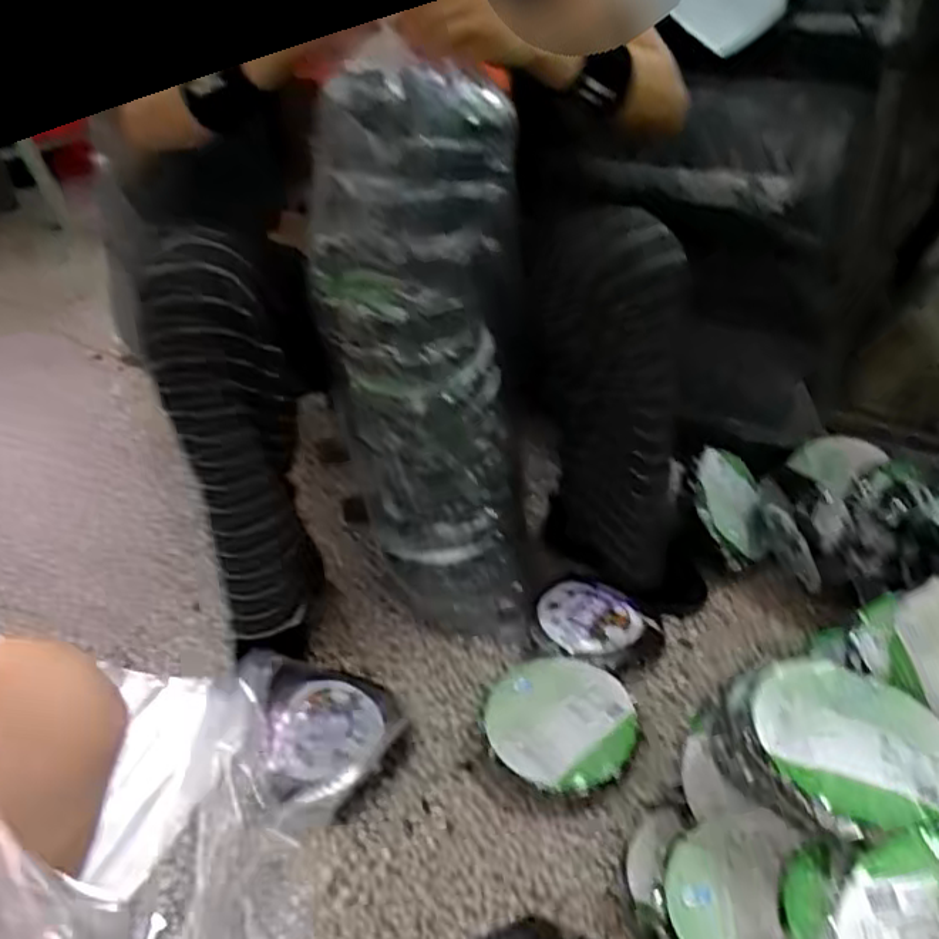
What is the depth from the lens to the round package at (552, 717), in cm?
92.4
